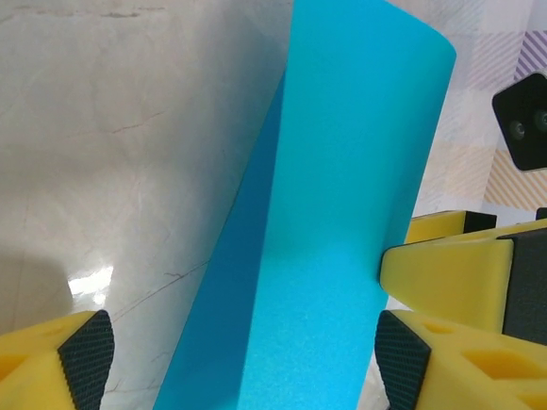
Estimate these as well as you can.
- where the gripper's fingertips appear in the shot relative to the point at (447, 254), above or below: below
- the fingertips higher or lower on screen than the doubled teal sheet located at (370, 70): lower
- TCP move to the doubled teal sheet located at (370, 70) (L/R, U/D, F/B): 0.040 metres to the right, 0.056 metres up and 0.051 metres forward
